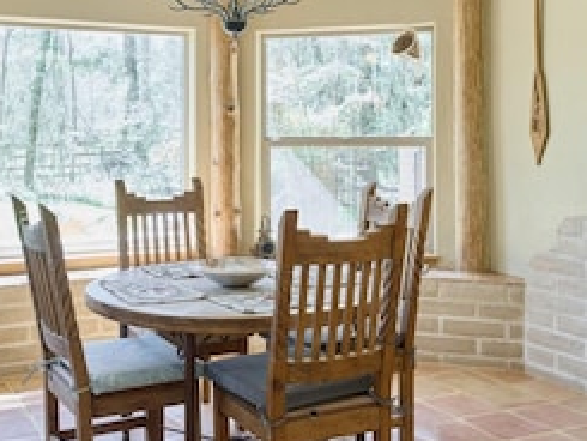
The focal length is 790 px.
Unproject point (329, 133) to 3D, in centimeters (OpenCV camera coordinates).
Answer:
(22, -57, 507)

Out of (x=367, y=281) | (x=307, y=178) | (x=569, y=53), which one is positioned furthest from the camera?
(x=307, y=178)

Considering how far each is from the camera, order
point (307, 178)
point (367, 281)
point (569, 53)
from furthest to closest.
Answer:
point (307, 178) > point (569, 53) > point (367, 281)

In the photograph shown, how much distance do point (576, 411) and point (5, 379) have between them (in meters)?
2.87

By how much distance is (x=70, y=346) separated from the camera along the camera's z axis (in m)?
2.67

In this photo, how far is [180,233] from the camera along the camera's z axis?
4.00m

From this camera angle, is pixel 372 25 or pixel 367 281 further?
pixel 372 25

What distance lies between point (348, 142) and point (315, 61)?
562 millimetres

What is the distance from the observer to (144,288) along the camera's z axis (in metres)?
3.04

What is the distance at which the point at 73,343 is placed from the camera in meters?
2.66

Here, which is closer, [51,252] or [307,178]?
[51,252]

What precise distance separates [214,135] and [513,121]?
70.4 inches

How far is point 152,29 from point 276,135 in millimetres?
1038

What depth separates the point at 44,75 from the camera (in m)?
4.61

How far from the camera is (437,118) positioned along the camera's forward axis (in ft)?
16.3

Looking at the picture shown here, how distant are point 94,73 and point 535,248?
2783mm

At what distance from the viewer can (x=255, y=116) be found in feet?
16.5

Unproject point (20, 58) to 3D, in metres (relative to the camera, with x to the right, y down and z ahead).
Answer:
(-1.63, -0.96, 4.54)

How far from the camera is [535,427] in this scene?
3765mm

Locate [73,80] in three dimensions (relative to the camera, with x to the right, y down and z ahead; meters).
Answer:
(-1.35, -0.86, 4.70)

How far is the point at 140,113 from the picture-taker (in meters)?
4.90

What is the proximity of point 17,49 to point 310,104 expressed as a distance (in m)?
1.84

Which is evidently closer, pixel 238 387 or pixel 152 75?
pixel 238 387
